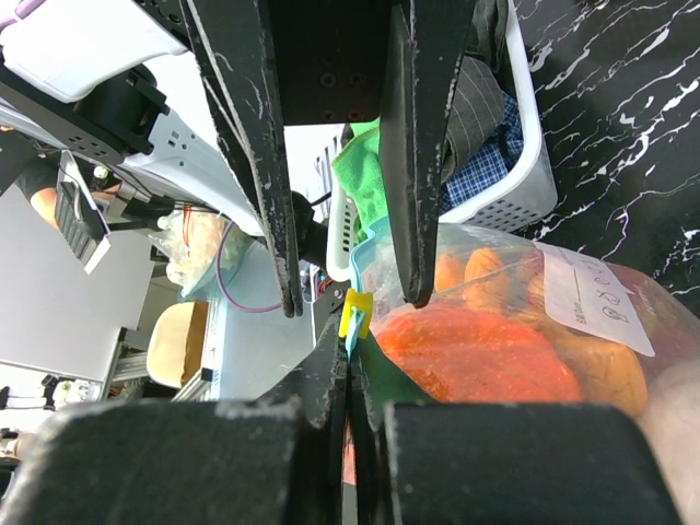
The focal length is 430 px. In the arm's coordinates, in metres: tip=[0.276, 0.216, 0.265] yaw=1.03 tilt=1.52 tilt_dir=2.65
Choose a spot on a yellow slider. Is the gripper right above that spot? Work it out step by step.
Yellow slider: pixel (356, 312)
Where the gripper would land: (638, 441)
Error right in the image ≈ 0.023 m (measured in the arm's xy plane; from this camera angle, the point appears left of the landing spot)
Error up in the image ≈ -0.013 m (measured in the arm's xy plane; from this camera angle, the point appears above the landing spot)
Image right, in the arm's axes = (cos(yaw), sin(yaw)) = (cos(1.03), sin(1.03)) = (0.515, 0.857)
Image up, in the arm's axes = (-sin(yaw), cos(yaw)) = (-0.857, 0.515)
Move = error right × image right + error up × image up = 0.023 × (0.515, 0.857) + (-0.013) × (-0.857, 0.515) = (0.023, 0.013) m
Goal = tip + move = (0.276, 0.216) + (0.023, 0.013) = (0.299, 0.229) m
Distance to move = √(0.023² + 0.013²) = 0.026 m
Lined up (within 0.02 m)? 0.026 ≥ 0.02, so no
